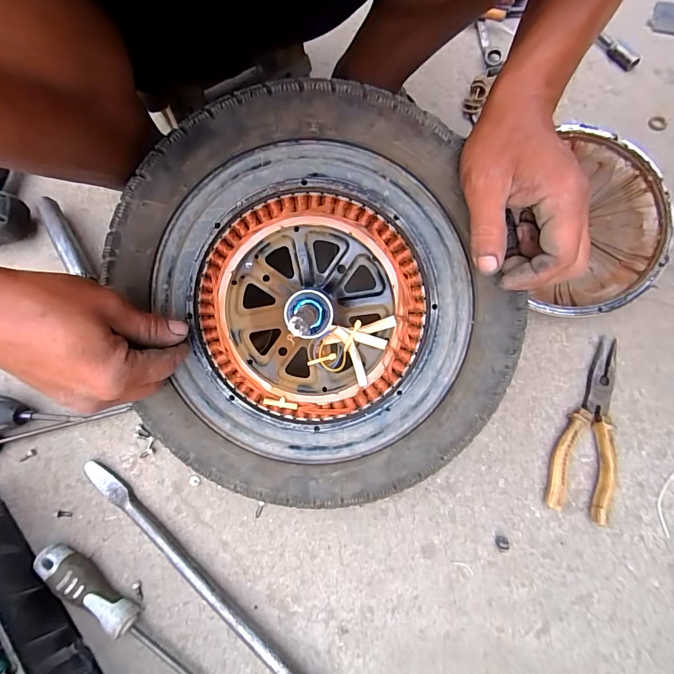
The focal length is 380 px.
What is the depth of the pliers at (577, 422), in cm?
39.7
